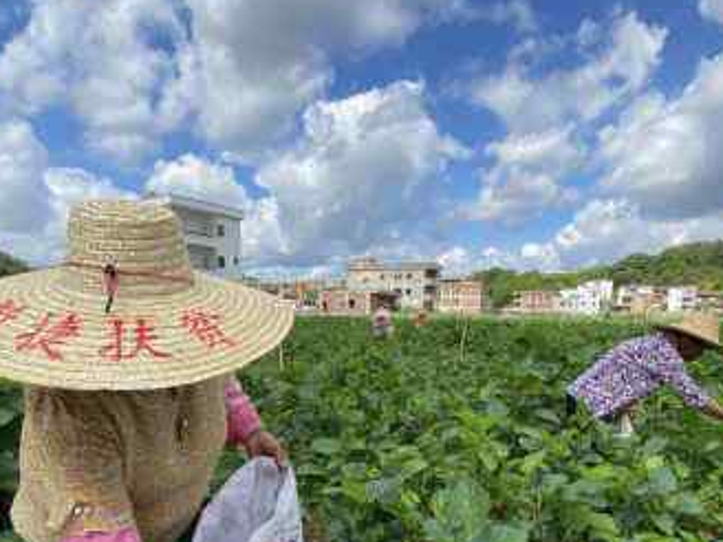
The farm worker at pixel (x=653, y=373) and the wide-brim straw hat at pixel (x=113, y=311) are 247.1cm apart.
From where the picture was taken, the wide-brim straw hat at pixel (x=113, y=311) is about 102.8cm away.
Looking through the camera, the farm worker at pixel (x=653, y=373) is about 291.8cm away.
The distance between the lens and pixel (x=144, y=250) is 104.9cm.
